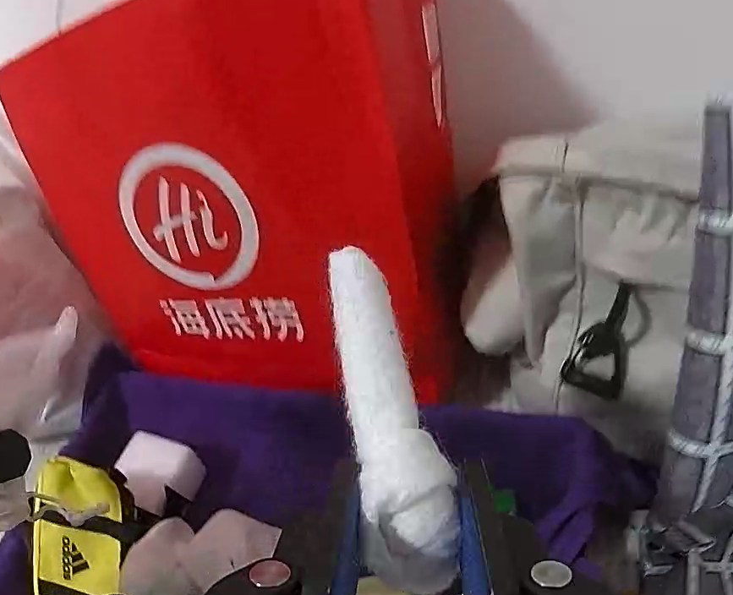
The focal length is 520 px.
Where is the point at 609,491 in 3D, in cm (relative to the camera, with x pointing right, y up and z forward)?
(11.6, -9.2, 21.8)

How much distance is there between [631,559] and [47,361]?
298mm

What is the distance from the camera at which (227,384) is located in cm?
32.8

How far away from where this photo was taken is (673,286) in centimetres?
19.9

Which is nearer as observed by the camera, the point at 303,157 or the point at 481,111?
the point at 303,157

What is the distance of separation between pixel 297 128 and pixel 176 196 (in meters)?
0.08

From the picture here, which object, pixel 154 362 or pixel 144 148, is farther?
pixel 154 362

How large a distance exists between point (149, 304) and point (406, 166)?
0.18m

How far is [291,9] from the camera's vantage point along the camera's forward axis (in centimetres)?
18.0

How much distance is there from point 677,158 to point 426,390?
0.18 metres

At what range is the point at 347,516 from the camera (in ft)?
0.31

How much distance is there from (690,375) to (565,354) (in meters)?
0.09

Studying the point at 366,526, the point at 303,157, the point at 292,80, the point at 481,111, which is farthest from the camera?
the point at 481,111

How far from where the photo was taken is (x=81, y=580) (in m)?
0.23

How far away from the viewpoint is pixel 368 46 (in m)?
0.18

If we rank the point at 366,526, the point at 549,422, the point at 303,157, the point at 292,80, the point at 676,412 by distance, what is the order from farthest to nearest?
the point at 549,422 > the point at 303,157 > the point at 292,80 > the point at 676,412 > the point at 366,526

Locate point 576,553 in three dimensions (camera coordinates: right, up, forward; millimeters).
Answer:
(93, -113, 199)

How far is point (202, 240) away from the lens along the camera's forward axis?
0.848 feet

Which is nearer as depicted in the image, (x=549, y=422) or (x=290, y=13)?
(x=290, y=13)

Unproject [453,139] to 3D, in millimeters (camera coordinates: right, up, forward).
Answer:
(53, 100, 315)

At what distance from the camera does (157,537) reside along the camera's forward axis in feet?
0.75

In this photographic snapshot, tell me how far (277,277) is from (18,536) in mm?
238

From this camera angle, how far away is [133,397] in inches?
13.74
